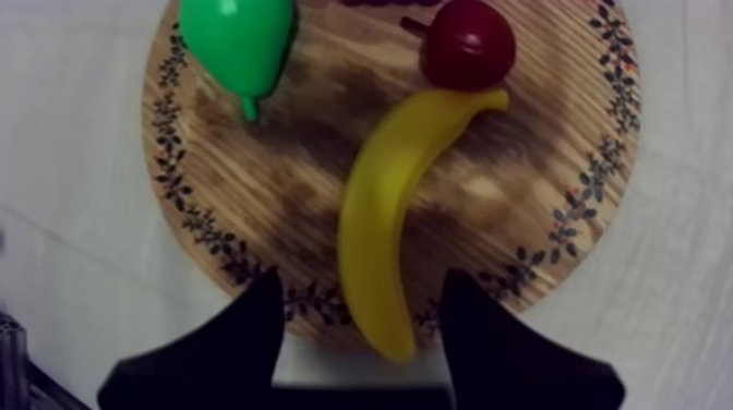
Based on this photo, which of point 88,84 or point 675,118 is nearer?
point 675,118

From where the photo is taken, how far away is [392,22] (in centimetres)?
22.7

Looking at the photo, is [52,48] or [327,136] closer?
[327,136]

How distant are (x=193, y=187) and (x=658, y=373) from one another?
12.56 inches

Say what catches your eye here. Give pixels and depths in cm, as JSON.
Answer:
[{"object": "small red fruit", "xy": [467, 45], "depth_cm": 18.3}]

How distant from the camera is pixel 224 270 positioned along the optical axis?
0.23 metres

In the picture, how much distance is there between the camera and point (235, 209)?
0.24 meters

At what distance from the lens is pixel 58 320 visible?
0.27m

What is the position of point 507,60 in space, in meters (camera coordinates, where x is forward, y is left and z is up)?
(0.190, -0.062, 0.070)

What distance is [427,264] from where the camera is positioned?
0.23 m

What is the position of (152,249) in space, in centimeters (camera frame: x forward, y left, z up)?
(25.3, 15.1, -2.9)

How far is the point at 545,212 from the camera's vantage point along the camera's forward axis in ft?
0.70

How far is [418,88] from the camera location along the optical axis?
8.92 inches

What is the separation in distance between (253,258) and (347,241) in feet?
0.23

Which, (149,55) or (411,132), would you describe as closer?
(411,132)

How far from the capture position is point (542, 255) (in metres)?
0.21

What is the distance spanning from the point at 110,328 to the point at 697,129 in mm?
429

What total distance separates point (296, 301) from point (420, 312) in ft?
0.23
